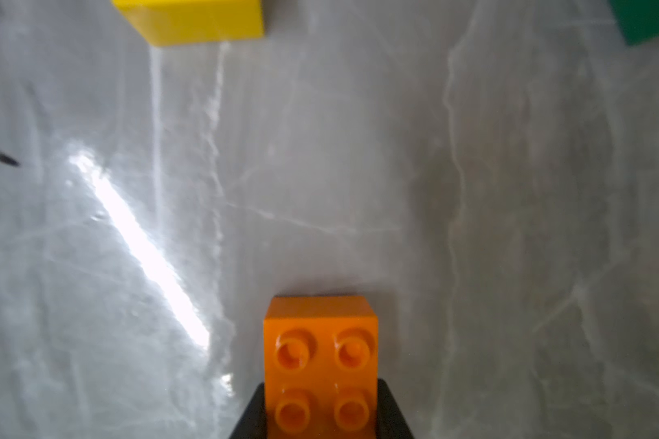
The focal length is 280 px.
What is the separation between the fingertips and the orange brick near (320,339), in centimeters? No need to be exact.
Distance is 3 cm.

